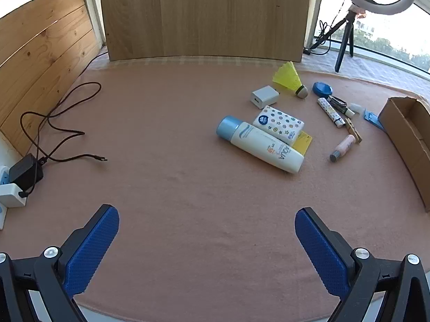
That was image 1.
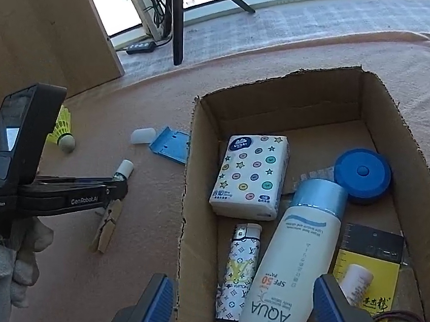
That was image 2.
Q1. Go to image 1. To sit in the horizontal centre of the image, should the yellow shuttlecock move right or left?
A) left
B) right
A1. A)

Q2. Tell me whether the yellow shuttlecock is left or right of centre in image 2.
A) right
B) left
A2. B)

